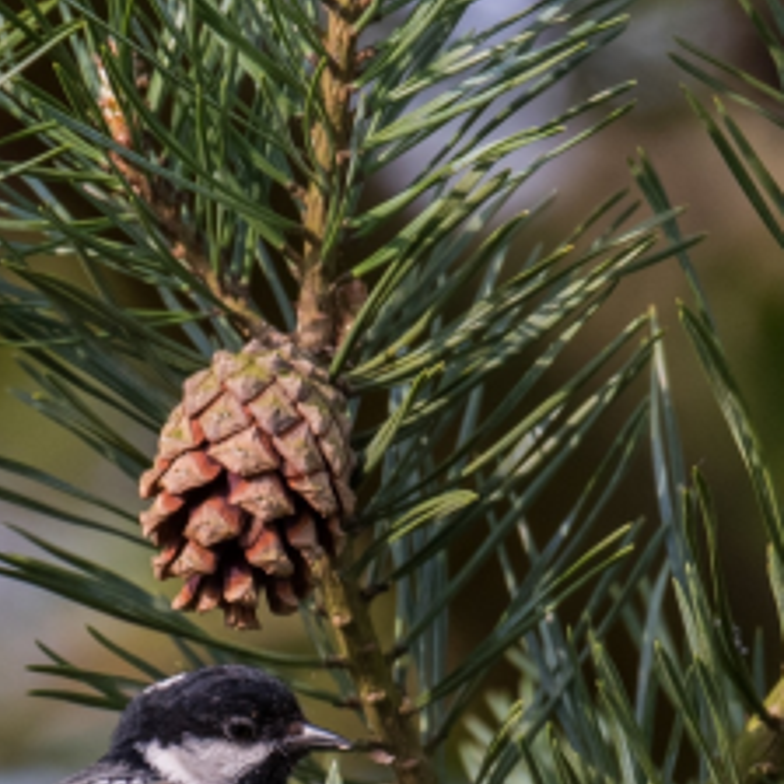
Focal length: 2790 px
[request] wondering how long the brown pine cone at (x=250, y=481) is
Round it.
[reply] 4 cm
